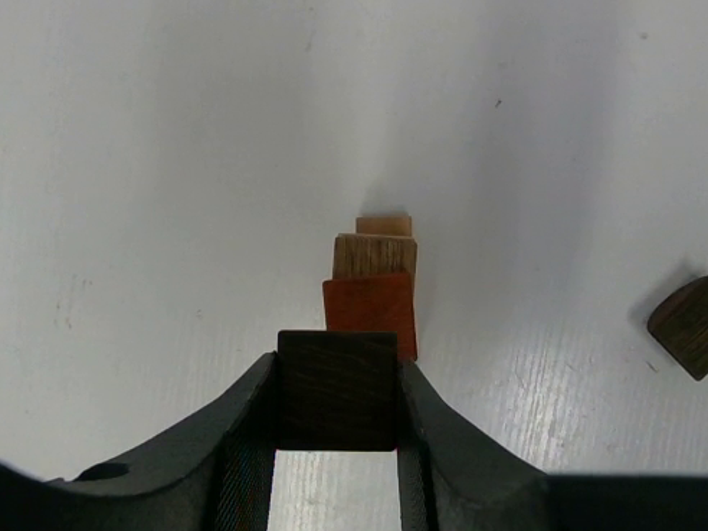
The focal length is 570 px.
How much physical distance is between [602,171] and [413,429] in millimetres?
194

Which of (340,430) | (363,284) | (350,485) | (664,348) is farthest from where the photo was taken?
(350,485)

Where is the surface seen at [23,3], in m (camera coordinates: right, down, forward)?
(-0.158, -0.125, 0.276)

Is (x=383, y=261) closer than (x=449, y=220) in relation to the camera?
Yes

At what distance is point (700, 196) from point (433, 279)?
0.122 meters

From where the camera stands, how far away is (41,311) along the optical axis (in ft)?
0.905

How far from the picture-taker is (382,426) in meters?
0.135

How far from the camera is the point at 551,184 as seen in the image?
0.252 metres

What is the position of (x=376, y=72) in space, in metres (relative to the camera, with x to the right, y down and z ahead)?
(0.010, -0.087, 0.259)

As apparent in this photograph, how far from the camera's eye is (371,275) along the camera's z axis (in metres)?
0.200

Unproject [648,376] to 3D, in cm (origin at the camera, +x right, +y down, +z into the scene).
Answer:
(13.3, 5.0, 24.8)

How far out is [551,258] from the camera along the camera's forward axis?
0.252m

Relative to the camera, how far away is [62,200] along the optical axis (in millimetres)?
274

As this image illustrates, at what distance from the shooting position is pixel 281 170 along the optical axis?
0.264 meters

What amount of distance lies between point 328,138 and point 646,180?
0.468 ft

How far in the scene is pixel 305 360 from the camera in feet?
0.453

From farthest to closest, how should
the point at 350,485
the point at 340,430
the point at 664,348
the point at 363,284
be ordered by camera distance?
the point at 350,485 → the point at 664,348 → the point at 363,284 → the point at 340,430

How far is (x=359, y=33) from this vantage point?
0.853ft

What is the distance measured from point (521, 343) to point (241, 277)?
5.25 inches

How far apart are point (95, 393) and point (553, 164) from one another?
242 mm

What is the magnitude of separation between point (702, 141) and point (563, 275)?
0.083m

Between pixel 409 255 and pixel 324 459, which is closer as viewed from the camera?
pixel 409 255

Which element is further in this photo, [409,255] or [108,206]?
[108,206]
